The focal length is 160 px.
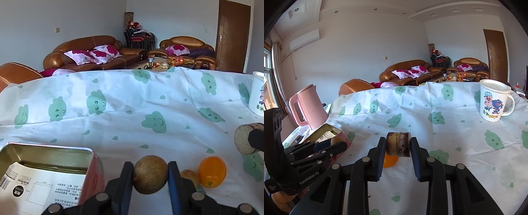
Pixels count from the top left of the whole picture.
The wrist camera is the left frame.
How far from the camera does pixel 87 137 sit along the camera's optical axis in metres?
0.255

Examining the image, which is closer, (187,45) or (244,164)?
(244,164)

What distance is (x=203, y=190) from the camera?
0.153 m

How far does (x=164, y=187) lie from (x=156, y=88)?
0.782 feet

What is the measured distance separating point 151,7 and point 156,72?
445.1 centimetres

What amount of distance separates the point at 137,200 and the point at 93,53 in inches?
107.30

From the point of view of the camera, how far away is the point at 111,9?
3.577 m

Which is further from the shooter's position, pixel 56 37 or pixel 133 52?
pixel 133 52

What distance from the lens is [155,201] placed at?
149 mm

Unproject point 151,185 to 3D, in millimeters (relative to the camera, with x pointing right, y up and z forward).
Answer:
(12, -52, 96)

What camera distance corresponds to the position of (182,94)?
1.192 feet

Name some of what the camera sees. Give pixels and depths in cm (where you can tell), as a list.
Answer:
- open metal tin (32, 154): 18.1 cm
- brown door (233, 34): 328.9 cm
- round brownish-green fruit (151, 175): 9.8 cm
- small brownish fruit (190, 176)

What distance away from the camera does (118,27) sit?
13.102 feet

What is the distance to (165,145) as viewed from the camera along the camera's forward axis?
9.07 inches

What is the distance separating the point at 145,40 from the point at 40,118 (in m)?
3.958

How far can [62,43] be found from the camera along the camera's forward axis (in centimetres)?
259.7

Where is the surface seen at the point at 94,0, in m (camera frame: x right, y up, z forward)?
(-0.911, 2.456, 2.975)

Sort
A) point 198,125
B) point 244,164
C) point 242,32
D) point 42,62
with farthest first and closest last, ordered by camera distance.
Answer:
point 242,32 > point 42,62 > point 198,125 > point 244,164
